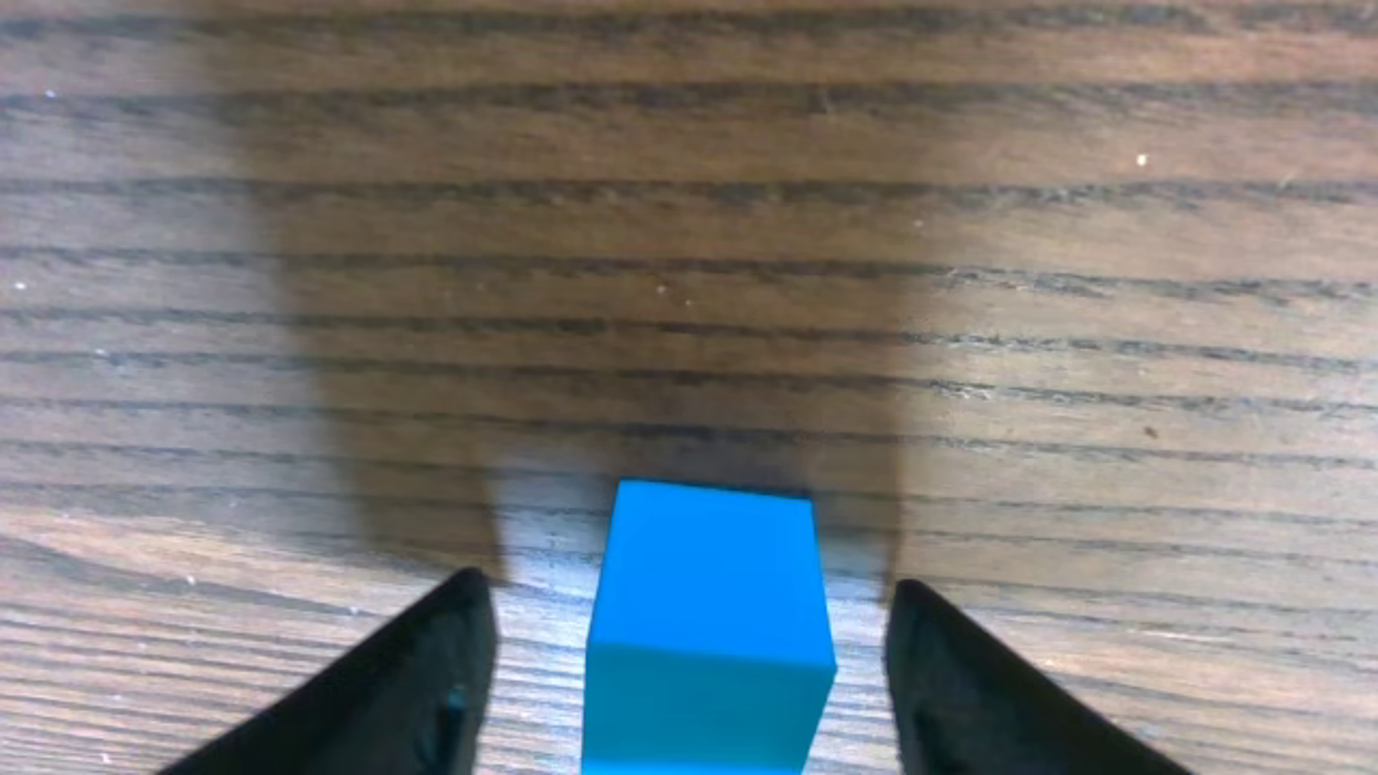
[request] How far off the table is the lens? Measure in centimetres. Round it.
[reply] 8 cm
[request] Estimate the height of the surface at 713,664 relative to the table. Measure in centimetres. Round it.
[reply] 3 cm
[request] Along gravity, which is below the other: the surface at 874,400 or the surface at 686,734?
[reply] the surface at 874,400
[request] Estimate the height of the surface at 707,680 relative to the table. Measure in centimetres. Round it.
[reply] 3 cm
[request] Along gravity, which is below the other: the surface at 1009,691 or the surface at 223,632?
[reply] the surface at 223,632
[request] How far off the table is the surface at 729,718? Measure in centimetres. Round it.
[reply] 3 cm
